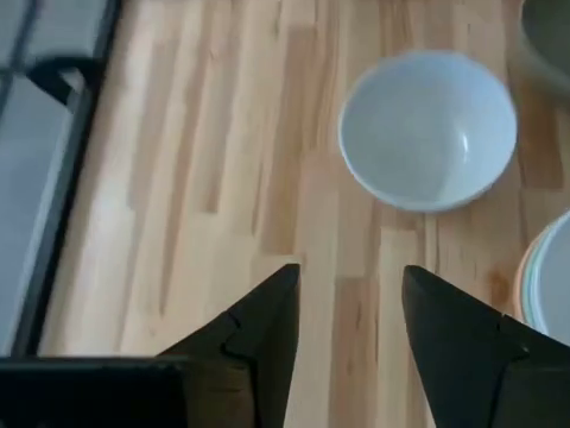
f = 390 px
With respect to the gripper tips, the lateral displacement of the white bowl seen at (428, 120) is 96 mm to the right.
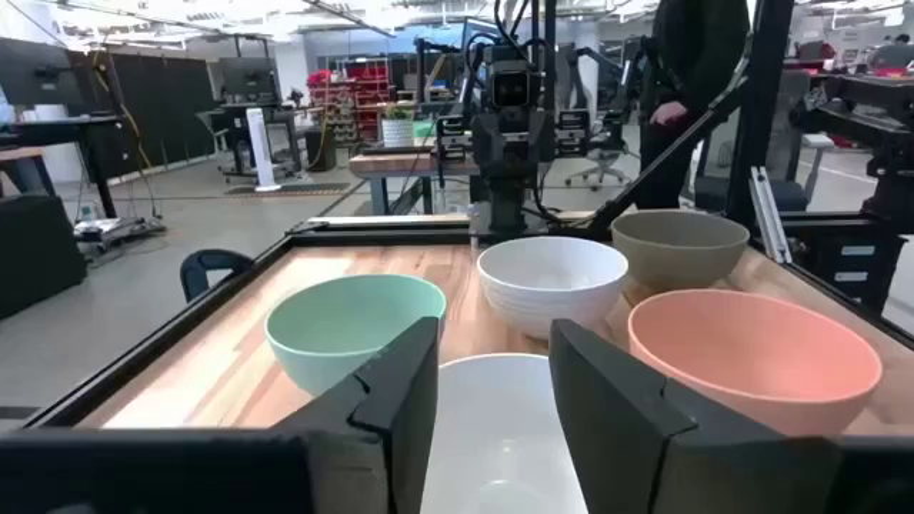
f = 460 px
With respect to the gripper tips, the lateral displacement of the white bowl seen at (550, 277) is 92 mm to the right.
